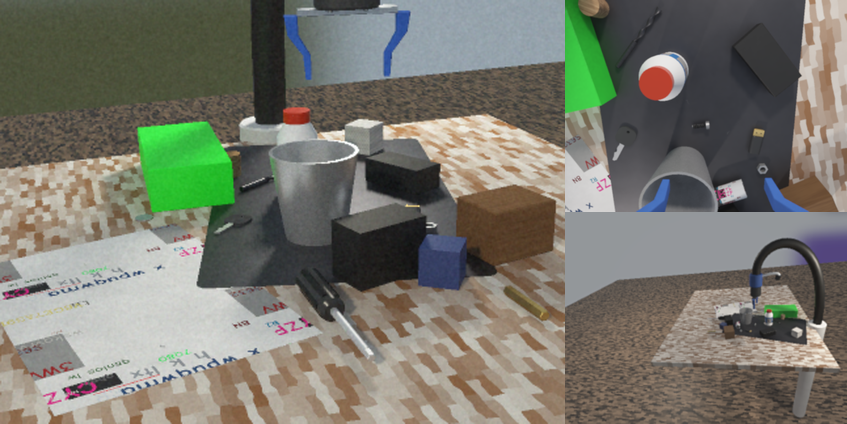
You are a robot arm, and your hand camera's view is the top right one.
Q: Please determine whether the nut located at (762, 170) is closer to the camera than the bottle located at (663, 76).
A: no
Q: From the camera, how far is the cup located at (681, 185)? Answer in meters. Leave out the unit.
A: 0.336
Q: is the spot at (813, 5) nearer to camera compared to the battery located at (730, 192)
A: yes
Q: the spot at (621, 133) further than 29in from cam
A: no
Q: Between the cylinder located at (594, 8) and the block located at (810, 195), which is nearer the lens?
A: cylinder
